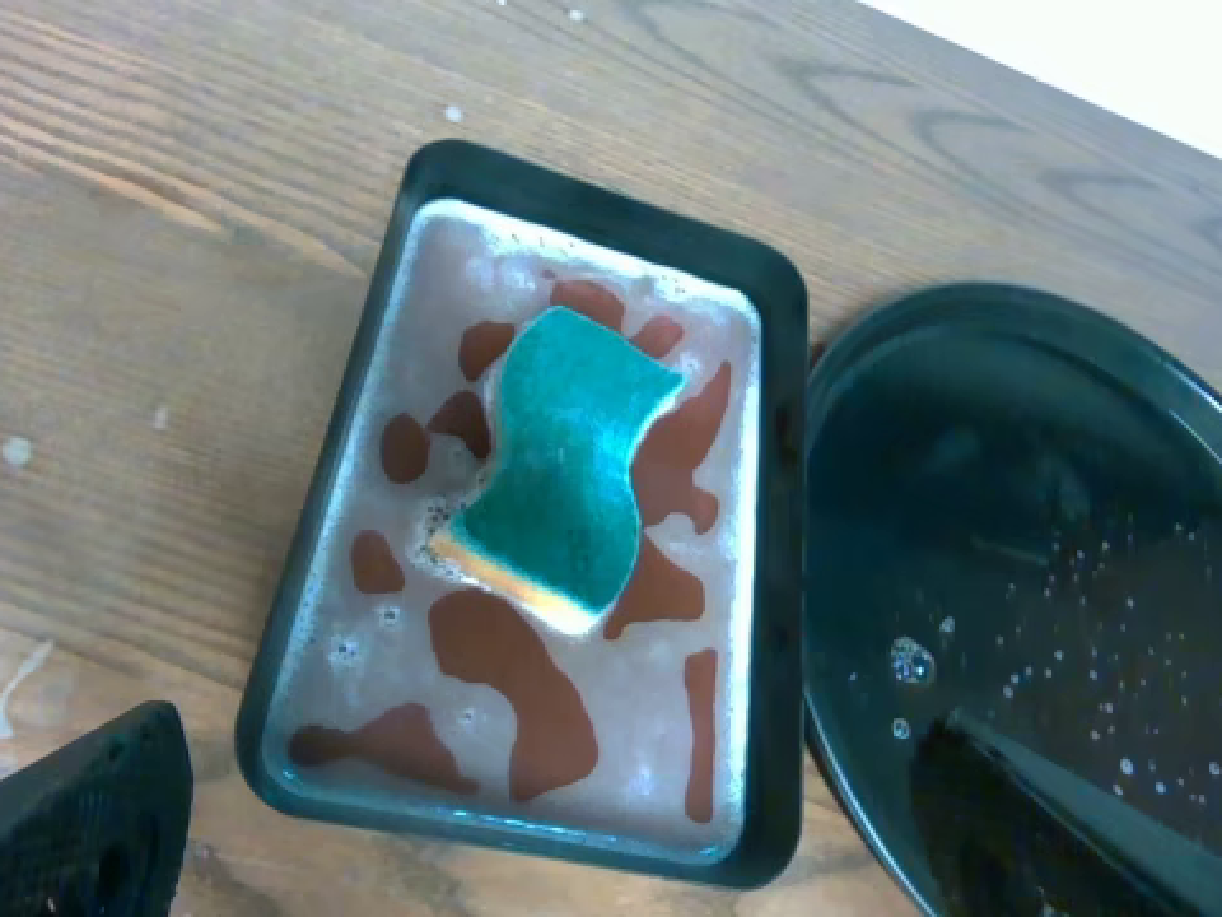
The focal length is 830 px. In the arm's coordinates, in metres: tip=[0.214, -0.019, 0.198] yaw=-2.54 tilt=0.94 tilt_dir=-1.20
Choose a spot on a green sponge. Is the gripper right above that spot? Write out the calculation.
Green sponge: at (538, 538)
Where the gripper would land: (363, 816)
Error right in the image ≈ 0.049 m
Error up in the image ≈ 0.091 m
Image right, in the arm's axes = (cos(yaw), sin(yaw)) = (cos(-2.54), sin(-2.54)) = (-0.824, -0.566)
Image up, in the arm's axes = (-sin(yaw), cos(yaw)) = (0.566, -0.824)
Move = error right · image right + error up · image up = 0.049 · (-0.824, -0.566) + 0.091 · (0.566, -0.824) = (0.011, -0.103) m
Goal = tip + move = (0.214, -0.019) + (0.011, -0.103) = (0.225, -0.122) m
Length of the move = √(0.011² + (-0.103)²) = 0.104 m
Lined up (within 0.02 m)? 0.104 ≥ 0.02, so no
